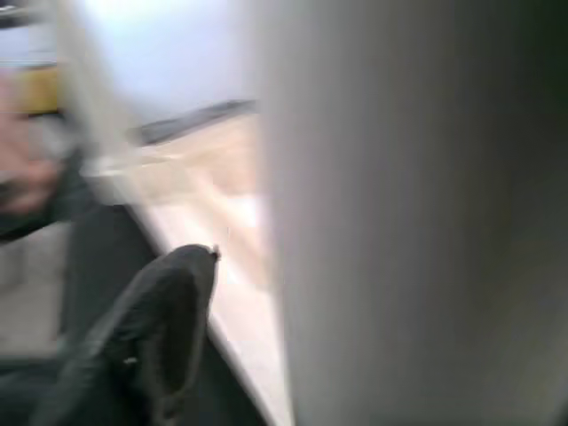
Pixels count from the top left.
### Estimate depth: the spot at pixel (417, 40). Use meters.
0.040 meters

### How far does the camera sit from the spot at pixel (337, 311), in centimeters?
6.4 centimeters

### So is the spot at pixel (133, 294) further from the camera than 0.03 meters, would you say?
yes

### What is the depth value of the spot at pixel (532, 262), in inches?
2.1 inches

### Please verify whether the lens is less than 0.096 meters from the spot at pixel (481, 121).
yes

